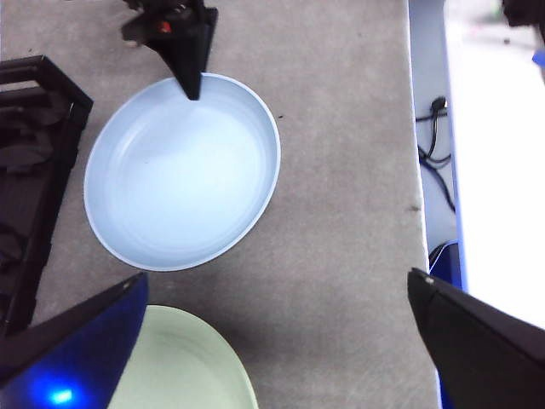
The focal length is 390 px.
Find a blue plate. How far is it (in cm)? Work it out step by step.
Pixel: (180, 169)
Opposite edges: (106, 248), (257, 96)
Size in the image = √((257 − 106)² + (248 − 96)²) = 214 px
Real size ≈ 19.7 cm
Depth = focal length × real size ÷ size in the image = 390 × 19.7 ÷ 214 = 35.9 cm
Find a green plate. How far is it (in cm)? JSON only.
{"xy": [183, 362], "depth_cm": 31.9}
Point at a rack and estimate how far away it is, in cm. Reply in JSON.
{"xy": [25, 169], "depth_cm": 43.1}
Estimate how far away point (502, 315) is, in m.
0.097
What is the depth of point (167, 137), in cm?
41.3
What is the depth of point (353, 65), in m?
0.396
